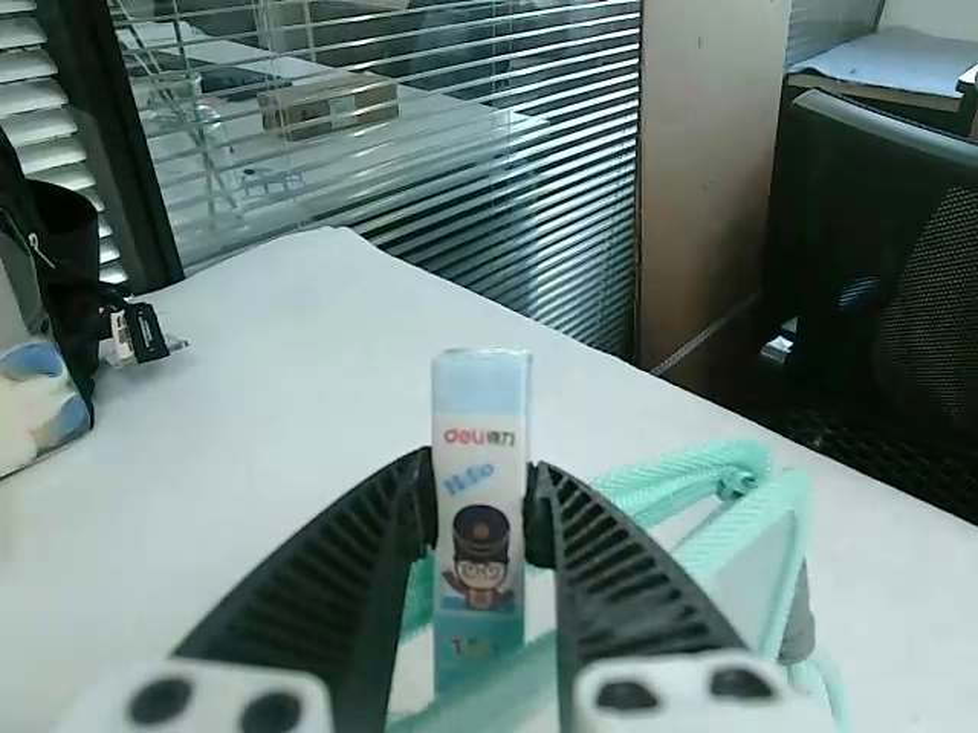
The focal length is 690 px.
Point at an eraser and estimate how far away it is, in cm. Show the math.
Pixel: (482, 405)
Edge pixels: (481, 348), (481, 661)
Size in the image = 661 - 348 = 313 px
Actual size: about 6.3 cm
Depth = focal length * actual size / size in the image = 690 * 6.3 / 313 = 13.9 cm
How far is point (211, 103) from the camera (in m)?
0.614
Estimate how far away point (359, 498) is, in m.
0.120
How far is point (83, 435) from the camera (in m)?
0.448
